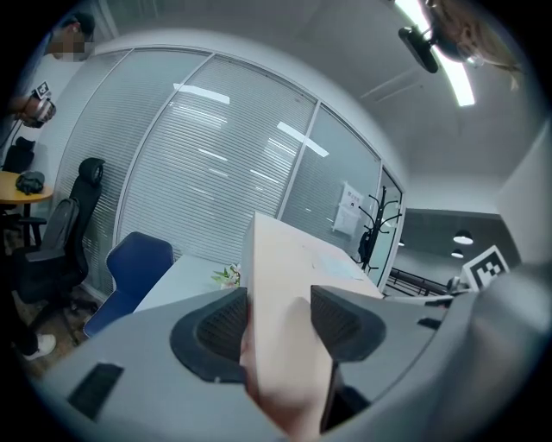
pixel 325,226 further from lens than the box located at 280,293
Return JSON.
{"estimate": true}
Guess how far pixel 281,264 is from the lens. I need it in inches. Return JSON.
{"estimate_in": 5.1}
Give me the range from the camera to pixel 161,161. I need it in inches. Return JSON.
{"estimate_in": 24.8}
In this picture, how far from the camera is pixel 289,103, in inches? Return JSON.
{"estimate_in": 34.8}
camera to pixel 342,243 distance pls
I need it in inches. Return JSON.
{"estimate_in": 46.2}
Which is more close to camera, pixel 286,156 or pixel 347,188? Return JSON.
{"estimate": "pixel 286,156"}
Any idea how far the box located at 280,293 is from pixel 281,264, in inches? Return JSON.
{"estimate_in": 1.2}
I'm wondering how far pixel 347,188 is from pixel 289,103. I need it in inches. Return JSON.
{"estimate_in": 36.5}
